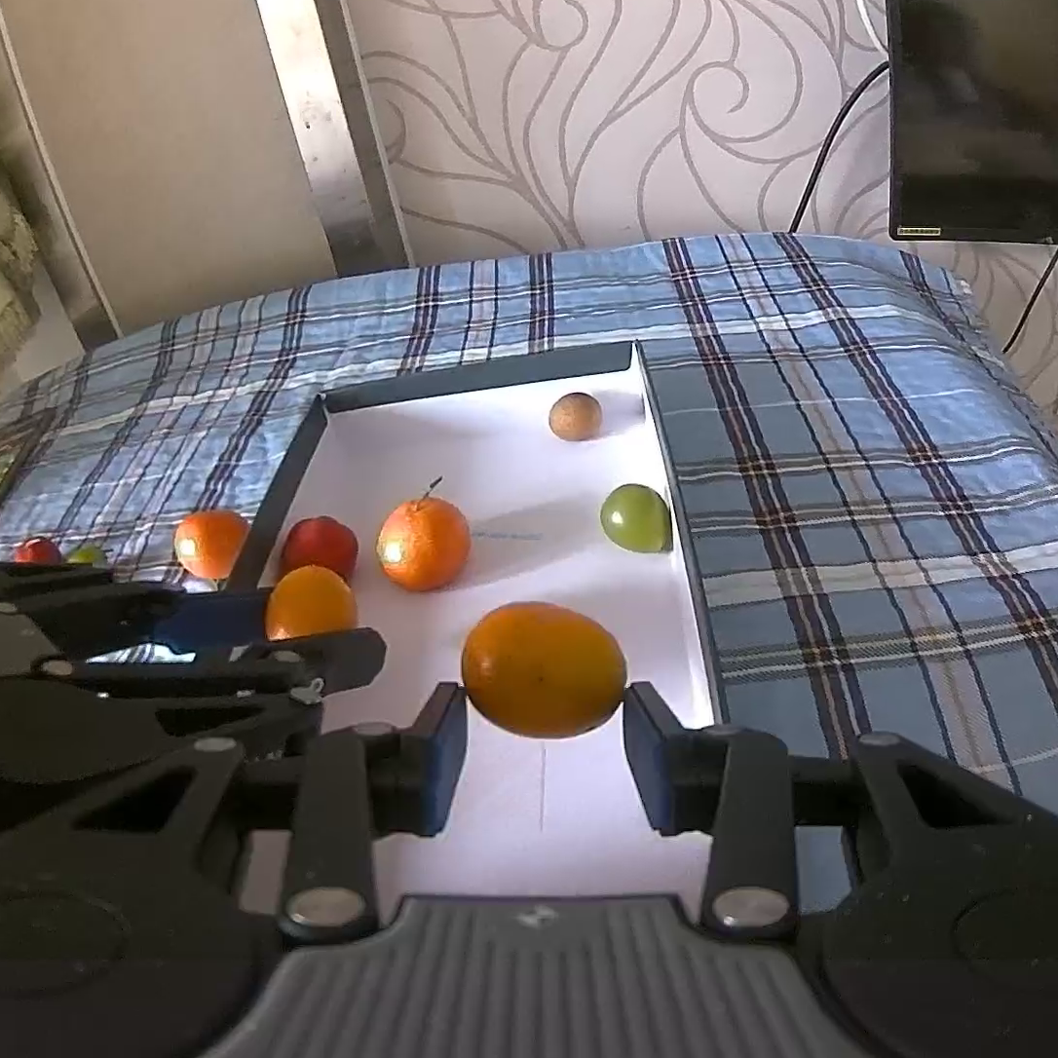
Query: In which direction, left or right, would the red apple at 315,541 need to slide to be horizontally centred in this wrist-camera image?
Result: right
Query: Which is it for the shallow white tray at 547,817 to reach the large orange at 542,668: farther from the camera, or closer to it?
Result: closer
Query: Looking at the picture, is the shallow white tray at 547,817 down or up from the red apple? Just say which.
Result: down
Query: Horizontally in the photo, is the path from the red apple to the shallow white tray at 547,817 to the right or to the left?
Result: right
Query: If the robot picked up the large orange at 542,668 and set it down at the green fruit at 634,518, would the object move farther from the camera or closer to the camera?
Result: farther
